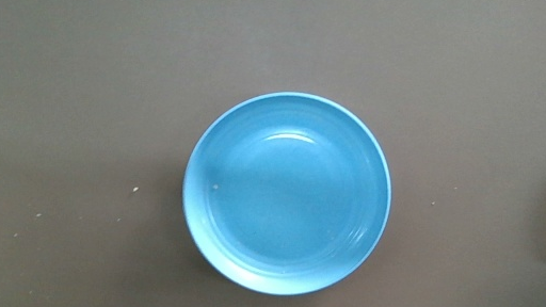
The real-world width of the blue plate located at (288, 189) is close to 19.8 cm.
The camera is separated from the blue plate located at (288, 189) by 41.4 cm.
